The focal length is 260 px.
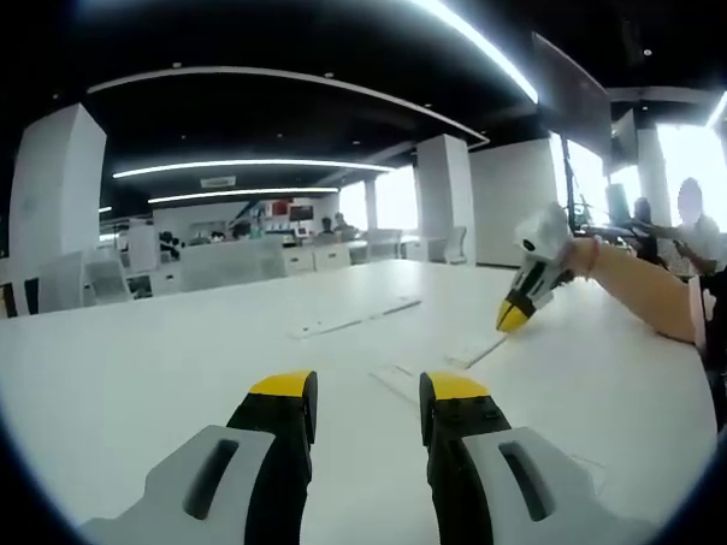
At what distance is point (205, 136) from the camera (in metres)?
2.89

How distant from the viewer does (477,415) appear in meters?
0.07

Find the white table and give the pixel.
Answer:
(126,383)

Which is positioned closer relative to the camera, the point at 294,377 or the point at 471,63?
the point at 294,377

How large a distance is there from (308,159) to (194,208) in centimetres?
272.9

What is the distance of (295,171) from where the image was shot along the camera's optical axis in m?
4.82

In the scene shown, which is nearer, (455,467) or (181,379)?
(455,467)

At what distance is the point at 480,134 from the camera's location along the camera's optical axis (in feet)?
12.19

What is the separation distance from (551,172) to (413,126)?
256.3cm

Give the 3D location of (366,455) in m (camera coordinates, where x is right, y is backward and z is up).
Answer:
(0.002, -0.158, -0.139)

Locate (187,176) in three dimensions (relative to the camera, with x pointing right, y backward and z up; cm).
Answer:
(-355.6, -398.7, 193.1)

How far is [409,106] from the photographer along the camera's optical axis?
2917mm

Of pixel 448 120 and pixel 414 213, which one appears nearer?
pixel 448 120

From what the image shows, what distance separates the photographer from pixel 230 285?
0.98 m

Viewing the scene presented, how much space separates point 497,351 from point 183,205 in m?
6.02

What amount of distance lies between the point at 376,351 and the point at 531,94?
3664 millimetres

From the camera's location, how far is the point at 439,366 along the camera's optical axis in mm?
282

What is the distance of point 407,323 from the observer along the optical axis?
0.44m
